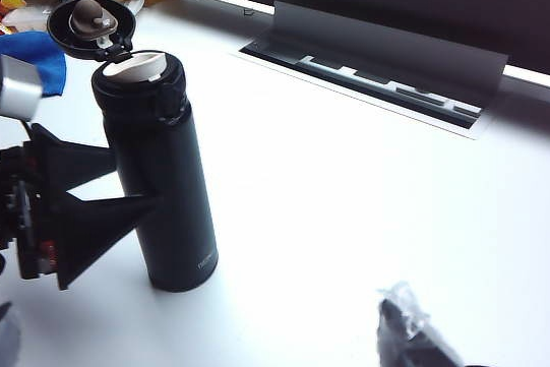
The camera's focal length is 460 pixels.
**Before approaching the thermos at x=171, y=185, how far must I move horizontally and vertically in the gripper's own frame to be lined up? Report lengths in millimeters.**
Left by 46 millimeters, then down by 130 millimeters.

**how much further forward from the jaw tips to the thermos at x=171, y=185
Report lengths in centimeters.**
19.6 centimeters.

